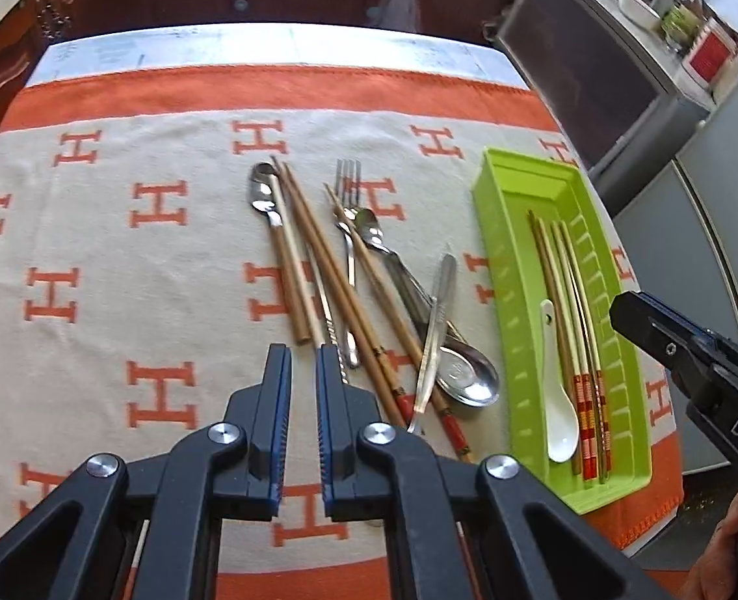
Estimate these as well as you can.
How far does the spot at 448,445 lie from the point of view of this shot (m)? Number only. 0.263
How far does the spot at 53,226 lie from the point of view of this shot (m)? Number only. 0.242
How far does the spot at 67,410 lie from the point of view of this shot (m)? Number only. 0.202
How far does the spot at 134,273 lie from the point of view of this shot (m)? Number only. 0.250
